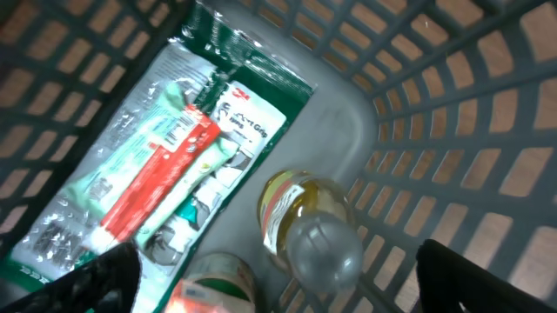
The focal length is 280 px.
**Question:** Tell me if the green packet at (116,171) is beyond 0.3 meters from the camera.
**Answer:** no

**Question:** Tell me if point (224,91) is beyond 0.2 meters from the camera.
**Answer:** yes

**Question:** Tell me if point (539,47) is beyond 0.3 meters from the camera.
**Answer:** no

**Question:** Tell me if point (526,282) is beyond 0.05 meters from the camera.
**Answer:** yes

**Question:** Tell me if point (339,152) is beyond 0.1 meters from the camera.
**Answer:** yes

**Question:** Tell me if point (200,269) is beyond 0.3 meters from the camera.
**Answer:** no

